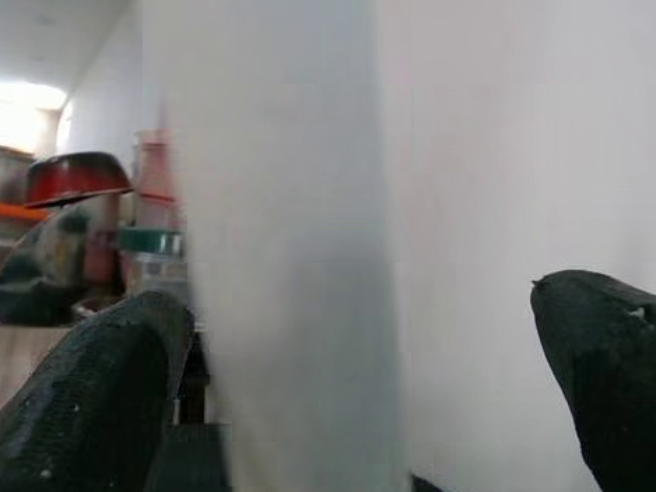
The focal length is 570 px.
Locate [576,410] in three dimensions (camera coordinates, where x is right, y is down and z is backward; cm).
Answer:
(3.6, 2.4, -8.4)

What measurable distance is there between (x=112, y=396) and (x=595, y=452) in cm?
6.5

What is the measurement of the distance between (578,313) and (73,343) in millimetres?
73

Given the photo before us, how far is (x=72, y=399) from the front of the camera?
6.6cm

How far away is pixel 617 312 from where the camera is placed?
0.263ft

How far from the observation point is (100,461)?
0.066 m

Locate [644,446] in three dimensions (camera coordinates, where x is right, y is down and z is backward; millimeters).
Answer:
(38, 24, -69)

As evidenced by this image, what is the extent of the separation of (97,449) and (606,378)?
0.065 meters

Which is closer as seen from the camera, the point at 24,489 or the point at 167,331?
the point at 24,489

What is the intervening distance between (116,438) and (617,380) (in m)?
0.064

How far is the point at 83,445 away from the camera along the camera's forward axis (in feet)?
0.209

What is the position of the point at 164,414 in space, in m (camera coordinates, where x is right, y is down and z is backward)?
(-0.026, 0.026, -0.089)

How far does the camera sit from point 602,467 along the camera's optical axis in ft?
0.253

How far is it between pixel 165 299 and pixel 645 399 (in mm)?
72

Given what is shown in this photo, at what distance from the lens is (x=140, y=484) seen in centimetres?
7.8

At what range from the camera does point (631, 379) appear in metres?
0.072

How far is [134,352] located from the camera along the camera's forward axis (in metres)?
0.078

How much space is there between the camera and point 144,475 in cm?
8.1
